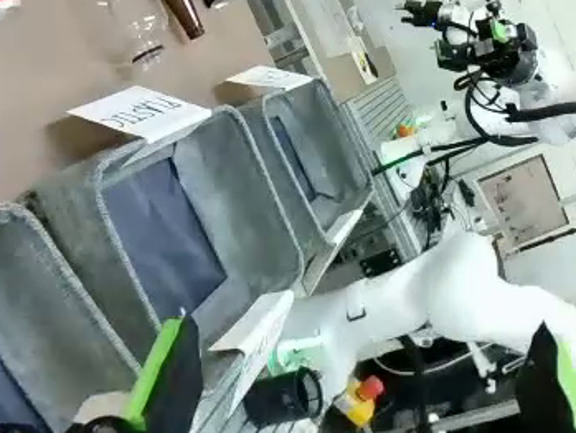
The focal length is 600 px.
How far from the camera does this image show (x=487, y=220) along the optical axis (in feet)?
8.704

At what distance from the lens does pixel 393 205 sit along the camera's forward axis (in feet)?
6.241

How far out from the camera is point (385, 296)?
3.190ft

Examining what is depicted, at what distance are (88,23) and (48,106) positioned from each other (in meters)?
0.139

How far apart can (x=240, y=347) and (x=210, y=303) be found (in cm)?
10.3

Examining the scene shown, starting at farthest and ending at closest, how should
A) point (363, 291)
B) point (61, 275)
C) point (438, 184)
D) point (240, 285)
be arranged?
1. point (438, 184)
2. point (363, 291)
3. point (240, 285)
4. point (61, 275)

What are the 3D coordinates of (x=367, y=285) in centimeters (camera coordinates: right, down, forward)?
(13.3, 11.6, 100.3)

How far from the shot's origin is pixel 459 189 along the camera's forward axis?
8.789 feet

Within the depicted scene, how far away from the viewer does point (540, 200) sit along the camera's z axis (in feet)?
8.290

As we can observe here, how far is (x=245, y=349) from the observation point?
1.865 ft

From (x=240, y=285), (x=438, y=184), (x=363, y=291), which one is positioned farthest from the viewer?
(x=438, y=184)

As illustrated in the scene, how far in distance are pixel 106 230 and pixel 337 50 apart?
1.757 m

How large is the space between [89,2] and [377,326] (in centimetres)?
66.7

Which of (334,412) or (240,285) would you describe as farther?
(334,412)

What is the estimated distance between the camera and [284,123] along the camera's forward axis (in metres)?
0.939

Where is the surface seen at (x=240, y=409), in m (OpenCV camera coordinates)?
(-0.072, 0.286, 0.860)

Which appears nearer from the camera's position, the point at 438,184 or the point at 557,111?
the point at 557,111

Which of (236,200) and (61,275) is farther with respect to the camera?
(236,200)

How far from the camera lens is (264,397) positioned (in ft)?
2.861

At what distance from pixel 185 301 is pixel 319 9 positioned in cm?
164.6

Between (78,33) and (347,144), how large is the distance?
52.3cm

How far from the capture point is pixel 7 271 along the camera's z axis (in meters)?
0.414

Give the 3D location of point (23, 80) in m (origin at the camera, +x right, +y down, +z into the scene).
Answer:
(-0.258, -0.131, 0.536)
